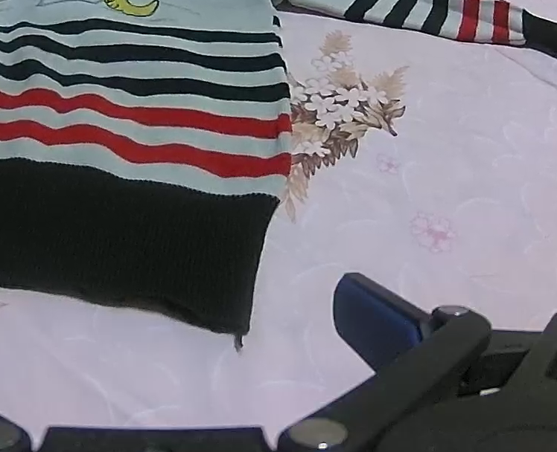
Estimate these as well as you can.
Quick one: depth of pixel 284,408?
=> 0.251 metres from the camera.
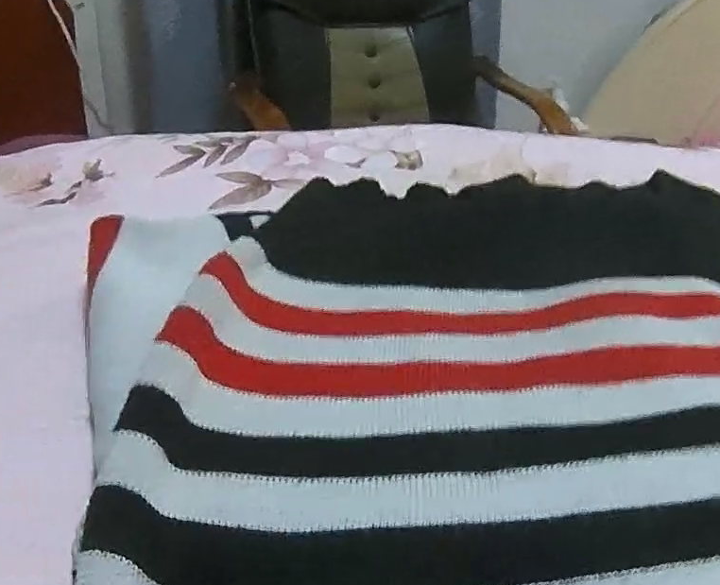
Quick one: depth of pixel 528,94?
=> 1.217 metres from the camera.
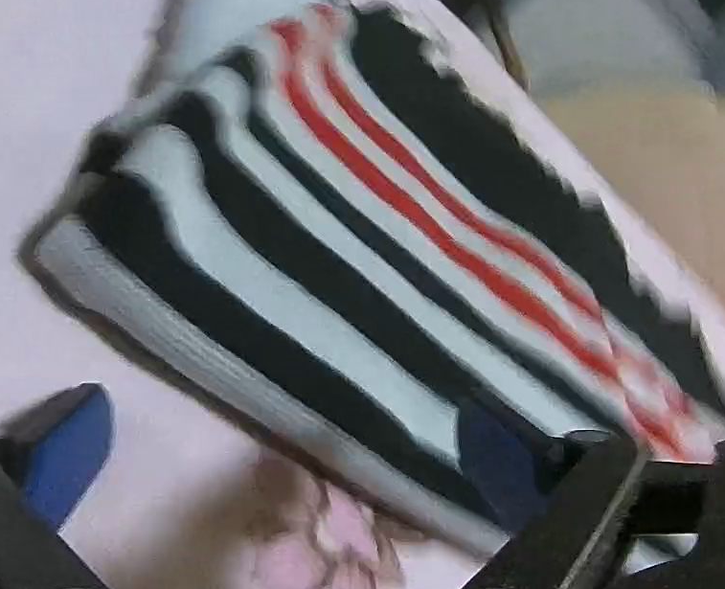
Quick one: depth of pixel 138,404?
=> 0.167 metres from the camera.
